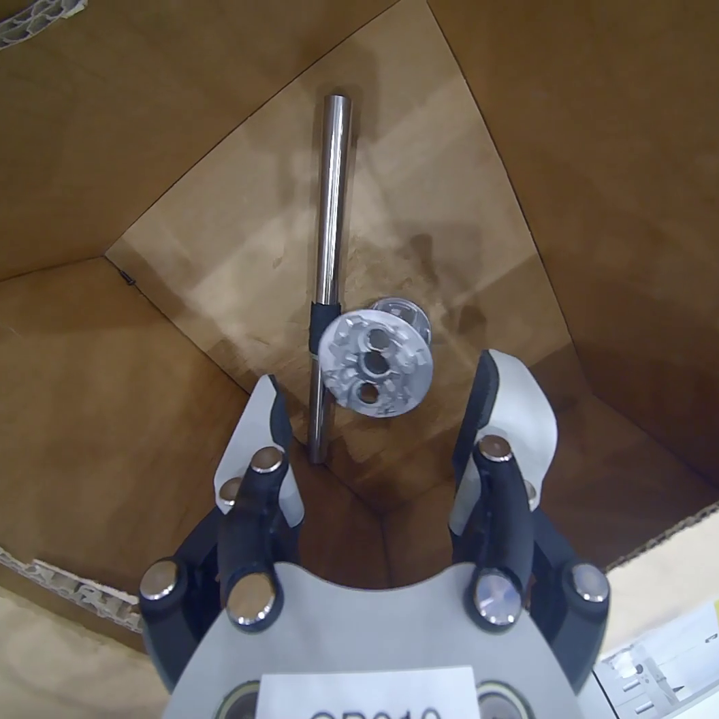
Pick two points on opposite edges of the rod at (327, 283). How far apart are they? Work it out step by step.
True size: about 22.2 cm
Edges: (316, 463), (339, 95)
Apparent size = sqrt((339 - 316)^2 + (463 - 95)^2) = 369 px
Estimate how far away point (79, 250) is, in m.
0.150
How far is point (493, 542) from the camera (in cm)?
6.6
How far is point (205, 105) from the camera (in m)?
0.119
